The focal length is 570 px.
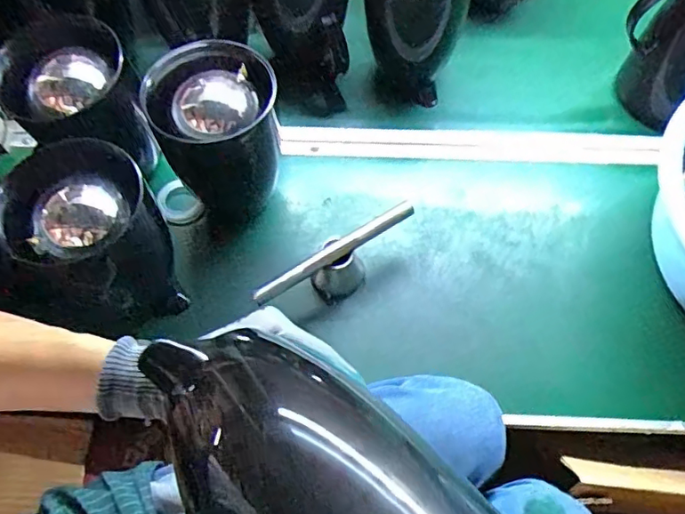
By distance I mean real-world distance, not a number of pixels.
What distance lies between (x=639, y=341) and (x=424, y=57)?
430 millimetres

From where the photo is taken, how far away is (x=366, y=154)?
737 mm

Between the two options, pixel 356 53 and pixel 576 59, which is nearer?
pixel 576 59

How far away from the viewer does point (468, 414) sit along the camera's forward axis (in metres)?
0.479

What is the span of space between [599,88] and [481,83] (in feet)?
0.551

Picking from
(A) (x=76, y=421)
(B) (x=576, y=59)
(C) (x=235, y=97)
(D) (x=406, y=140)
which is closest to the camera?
(C) (x=235, y=97)

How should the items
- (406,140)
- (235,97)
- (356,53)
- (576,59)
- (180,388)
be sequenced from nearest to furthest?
(180,388)
(235,97)
(406,140)
(576,59)
(356,53)

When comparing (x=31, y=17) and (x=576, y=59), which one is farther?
(x=576, y=59)

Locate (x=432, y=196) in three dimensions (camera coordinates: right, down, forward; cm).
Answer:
(11.3, -7.5, 70.6)

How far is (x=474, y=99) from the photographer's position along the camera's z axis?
76.7cm

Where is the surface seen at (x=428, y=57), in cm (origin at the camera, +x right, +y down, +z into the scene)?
(11.2, -26.0, 73.6)

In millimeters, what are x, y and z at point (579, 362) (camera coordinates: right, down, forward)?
(258, 115, 615)

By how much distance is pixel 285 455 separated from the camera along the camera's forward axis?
0.322 m

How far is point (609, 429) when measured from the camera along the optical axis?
1.940 ft

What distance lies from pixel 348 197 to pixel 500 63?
316 mm

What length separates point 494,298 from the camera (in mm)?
644

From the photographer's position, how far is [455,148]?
0.739 meters

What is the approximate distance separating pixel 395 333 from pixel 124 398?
33.6 cm

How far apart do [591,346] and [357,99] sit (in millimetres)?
428

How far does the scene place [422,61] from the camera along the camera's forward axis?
2.428 ft

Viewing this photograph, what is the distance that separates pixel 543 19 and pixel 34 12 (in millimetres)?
698

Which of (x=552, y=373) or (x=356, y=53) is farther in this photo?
(x=356, y=53)

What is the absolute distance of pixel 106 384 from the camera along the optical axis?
0.359 m
